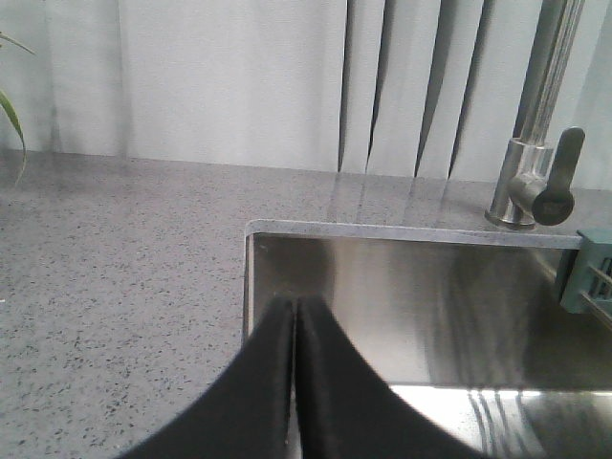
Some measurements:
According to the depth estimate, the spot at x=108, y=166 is 58.1 centimetres from the camera.
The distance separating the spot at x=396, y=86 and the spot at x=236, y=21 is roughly 21.9 centimetres.
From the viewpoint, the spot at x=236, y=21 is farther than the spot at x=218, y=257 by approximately 17.8 centimetres.
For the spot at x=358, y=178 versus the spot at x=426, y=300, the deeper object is the spot at x=358, y=178.
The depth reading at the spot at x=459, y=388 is 55.1 centimetres.
